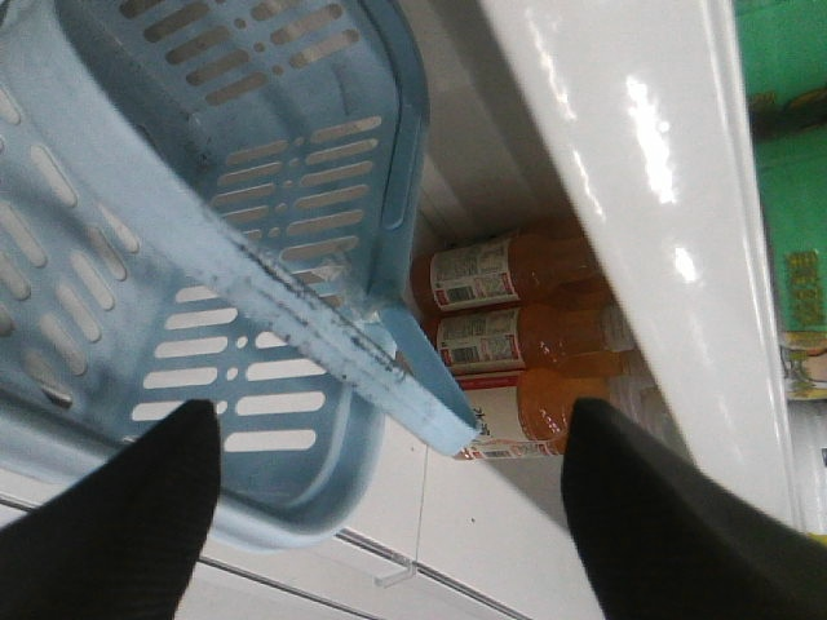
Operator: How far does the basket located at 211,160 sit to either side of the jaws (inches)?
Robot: Probably 4.5 inches to the left.
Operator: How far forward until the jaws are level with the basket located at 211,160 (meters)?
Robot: 0.312 meters along the approach axis.
